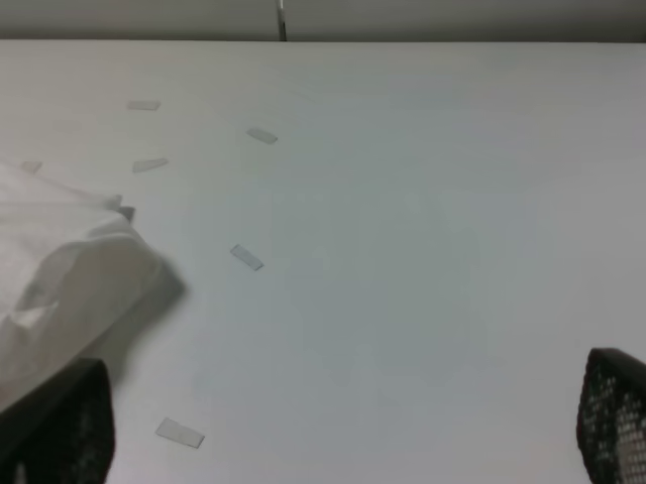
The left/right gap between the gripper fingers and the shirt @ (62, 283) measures 15.5 cm to the left.
